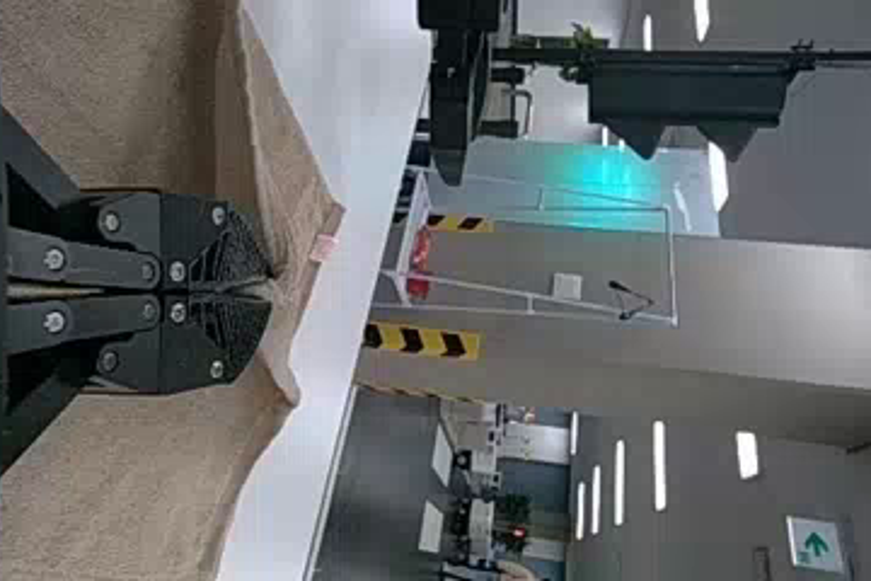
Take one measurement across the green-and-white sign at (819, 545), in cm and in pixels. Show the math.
Real size ≈ 22.2 cm
Opposite edges: (792, 545), (840, 545)
Size in pixels = 840 − 792 = 48 px
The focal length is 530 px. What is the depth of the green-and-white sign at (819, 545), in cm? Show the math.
Depth = focal length × real size / size in pixels = 530 × 22.2 / 48 = 245.1 cm
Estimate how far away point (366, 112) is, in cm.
59.7
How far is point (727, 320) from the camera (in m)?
2.206
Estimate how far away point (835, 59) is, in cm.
178.4
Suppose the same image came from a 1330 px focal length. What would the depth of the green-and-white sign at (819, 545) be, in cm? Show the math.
Depth = focal length × real size / size in pixels = 1330 × 22.2 / 48 = 615.1 cm
